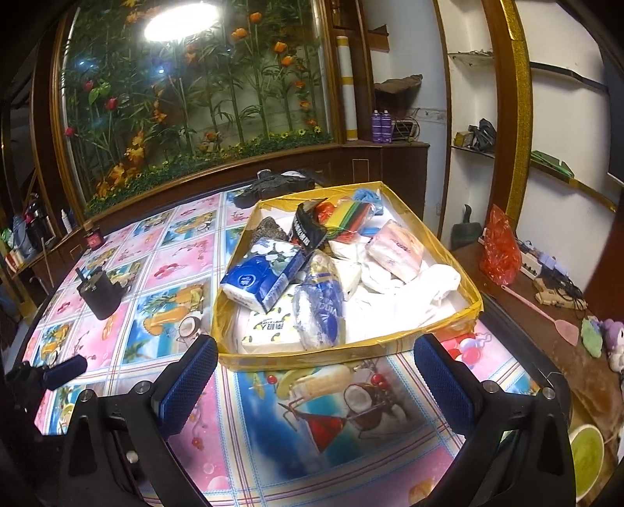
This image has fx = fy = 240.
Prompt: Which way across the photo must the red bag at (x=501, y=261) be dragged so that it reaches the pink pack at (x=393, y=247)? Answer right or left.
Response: Left.

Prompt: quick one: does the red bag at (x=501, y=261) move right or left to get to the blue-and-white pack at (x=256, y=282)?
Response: Left.

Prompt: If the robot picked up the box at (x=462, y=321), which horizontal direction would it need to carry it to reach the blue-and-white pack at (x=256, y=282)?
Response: Left.

